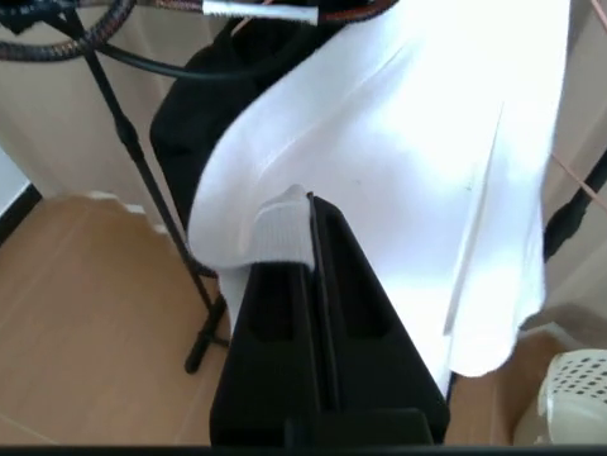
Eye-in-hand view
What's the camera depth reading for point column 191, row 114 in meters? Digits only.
0.45
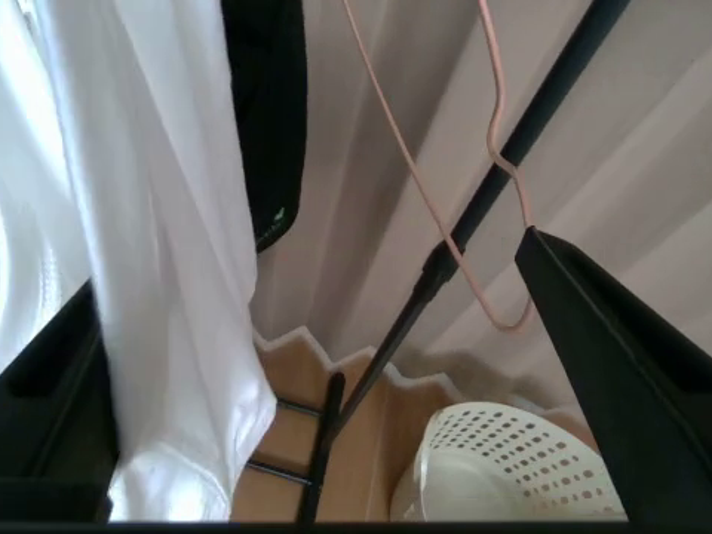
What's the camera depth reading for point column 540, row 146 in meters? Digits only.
0.70
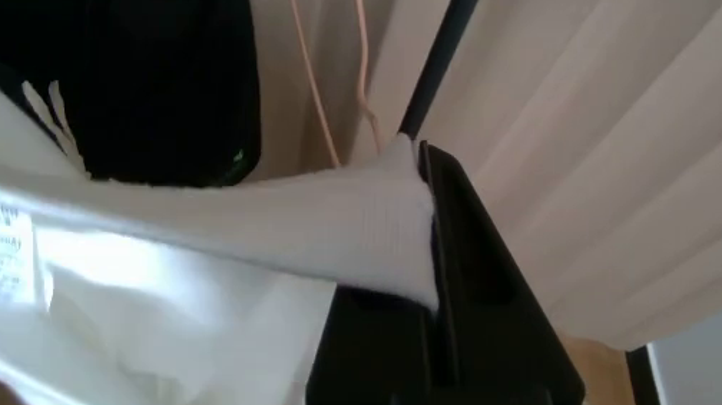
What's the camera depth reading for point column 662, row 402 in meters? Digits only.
1.31
